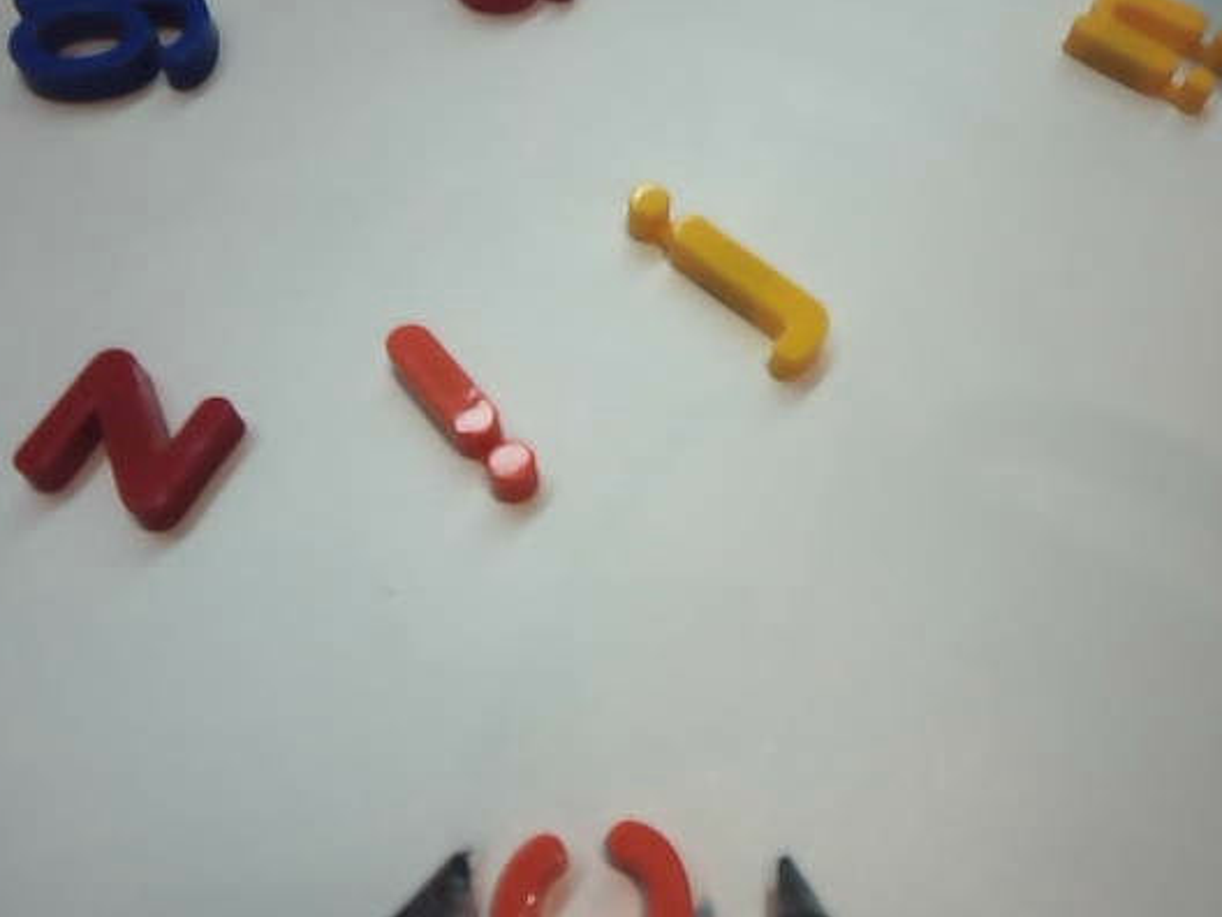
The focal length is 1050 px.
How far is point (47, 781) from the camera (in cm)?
12.8
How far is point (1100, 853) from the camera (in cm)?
13.5
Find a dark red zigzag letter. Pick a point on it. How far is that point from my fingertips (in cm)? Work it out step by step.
Where the fingertips would meet: at (620, 898), depth ≈ 9.5 cm
Dark red zigzag letter: at (160, 468), depth ≈ 14.2 cm
Forward = object depth - fingertip depth = 14.2 - 9.5 = 4.7 cm
Right of the fingertips ≈ -6.6 cm
Down from the fingertips ≈ -3.9 cm
Straight-line distance = √(forward² + right² + down²) = √(4.7² + (-6.6)² + (-3.9)²) = 9.0 cm
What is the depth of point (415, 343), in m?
0.15
